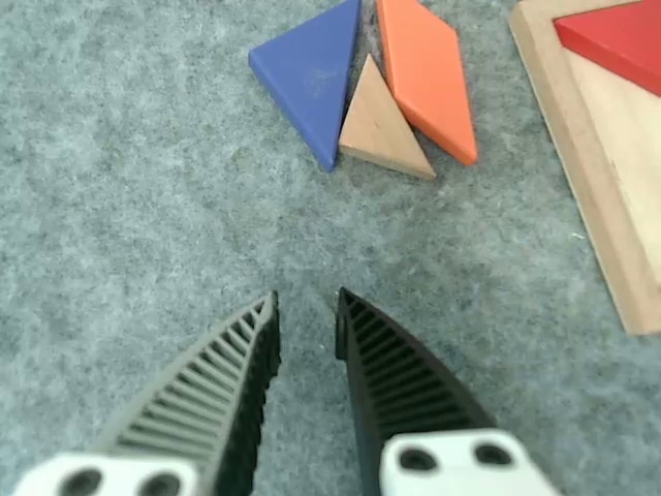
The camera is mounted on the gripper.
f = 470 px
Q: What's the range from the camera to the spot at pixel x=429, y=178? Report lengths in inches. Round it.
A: 6
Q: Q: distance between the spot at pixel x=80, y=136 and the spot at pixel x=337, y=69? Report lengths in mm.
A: 91
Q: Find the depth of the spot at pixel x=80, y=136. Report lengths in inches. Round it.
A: 6
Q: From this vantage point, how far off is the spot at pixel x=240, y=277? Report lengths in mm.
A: 152
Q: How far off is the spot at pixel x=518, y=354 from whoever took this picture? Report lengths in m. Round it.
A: 0.15
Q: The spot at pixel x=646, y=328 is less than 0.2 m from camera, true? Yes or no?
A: yes
